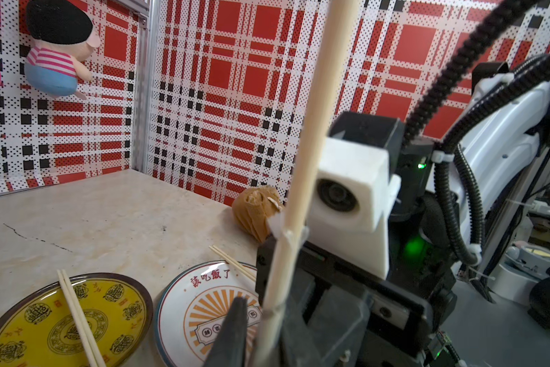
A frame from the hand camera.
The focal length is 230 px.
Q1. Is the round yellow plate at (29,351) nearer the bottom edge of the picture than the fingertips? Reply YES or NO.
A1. YES

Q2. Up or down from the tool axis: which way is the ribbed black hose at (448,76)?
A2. up

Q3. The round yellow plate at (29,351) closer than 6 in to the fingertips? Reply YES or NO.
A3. NO

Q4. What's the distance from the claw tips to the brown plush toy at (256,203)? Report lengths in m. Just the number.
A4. 0.367

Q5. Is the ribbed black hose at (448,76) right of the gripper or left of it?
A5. right

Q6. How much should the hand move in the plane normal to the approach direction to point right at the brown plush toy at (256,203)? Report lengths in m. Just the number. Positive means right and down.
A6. (-0.009, 0.166)

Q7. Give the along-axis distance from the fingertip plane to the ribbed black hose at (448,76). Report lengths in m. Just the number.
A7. 0.059

